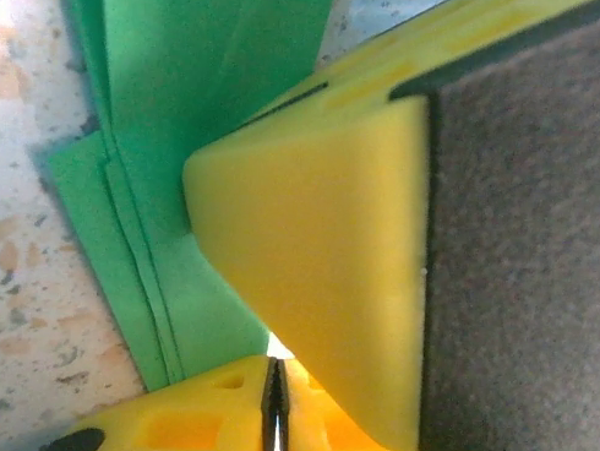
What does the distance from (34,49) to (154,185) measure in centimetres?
2.2

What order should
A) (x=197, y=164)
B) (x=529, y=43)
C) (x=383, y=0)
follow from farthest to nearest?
(x=383, y=0) → (x=197, y=164) → (x=529, y=43)

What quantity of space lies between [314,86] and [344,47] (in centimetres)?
2.7

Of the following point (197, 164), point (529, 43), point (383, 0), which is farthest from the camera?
point (383, 0)

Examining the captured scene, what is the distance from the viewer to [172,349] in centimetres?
7.4

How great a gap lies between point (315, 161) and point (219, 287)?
0.139 ft

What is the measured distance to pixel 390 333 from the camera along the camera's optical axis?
4.3 centimetres

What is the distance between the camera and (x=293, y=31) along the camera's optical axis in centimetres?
7.1

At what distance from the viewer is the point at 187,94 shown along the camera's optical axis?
61 mm

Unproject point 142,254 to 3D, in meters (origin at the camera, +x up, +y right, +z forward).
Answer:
(-0.004, -0.022, 0.064)

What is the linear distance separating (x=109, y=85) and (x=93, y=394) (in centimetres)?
4.3

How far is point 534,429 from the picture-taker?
1.78 inches

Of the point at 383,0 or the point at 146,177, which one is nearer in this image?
the point at 146,177

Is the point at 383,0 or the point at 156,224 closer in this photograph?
the point at 156,224

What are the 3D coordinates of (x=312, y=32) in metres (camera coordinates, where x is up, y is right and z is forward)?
(0.030, 0.002, 0.074)

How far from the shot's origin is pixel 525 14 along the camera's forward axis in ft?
0.126

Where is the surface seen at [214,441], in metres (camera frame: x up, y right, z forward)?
(-0.030, -0.012, 0.066)

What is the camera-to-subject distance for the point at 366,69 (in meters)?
0.054

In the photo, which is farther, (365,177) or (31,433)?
(31,433)

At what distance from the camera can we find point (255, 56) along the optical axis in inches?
2.65

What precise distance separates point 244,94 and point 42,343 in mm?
43

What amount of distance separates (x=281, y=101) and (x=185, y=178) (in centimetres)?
1.7

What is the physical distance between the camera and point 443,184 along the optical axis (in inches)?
1.43
